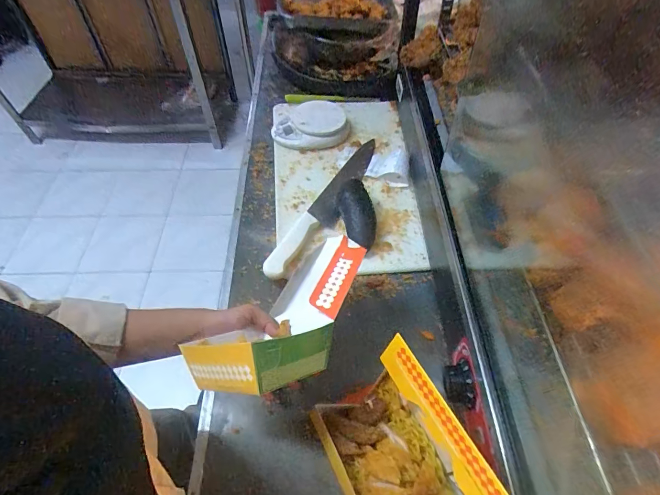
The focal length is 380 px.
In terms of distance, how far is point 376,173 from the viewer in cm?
70.4

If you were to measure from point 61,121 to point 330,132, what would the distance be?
6.589 ft

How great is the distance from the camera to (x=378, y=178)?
69.3 centimetres

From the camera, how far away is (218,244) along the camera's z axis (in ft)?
5.735

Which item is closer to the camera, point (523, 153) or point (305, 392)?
point (305, 392)

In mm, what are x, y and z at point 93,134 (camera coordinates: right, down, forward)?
(-1256, -602, 2008)

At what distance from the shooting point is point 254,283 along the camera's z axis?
57.2cm

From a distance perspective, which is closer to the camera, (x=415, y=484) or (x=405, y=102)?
(x=415, y=484)

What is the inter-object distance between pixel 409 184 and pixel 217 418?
0.480 metres

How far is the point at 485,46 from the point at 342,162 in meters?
0.293

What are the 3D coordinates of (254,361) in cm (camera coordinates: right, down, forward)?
(-6.1, 9.3, 30.7)

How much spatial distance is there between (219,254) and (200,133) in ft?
2.138

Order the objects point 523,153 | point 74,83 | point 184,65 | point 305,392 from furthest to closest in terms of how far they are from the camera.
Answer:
point 74,83 > point 184,65 > point 523,153 > point 305,392

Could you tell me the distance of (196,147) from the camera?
191.1 centimetres

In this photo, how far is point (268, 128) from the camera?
2.569ft

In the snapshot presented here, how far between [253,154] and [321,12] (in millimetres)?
286

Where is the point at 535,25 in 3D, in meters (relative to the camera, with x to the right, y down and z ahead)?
(0.308, -0.332, 0.564)

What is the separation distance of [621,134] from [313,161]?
0.547 meters

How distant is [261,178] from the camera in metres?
0.715

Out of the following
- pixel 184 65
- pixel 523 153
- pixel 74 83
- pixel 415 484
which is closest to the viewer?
pixel 415 484

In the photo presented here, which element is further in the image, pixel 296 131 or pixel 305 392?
pixel 296 131

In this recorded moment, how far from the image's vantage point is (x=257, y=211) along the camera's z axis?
66.5cm

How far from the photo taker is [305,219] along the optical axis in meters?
0.624
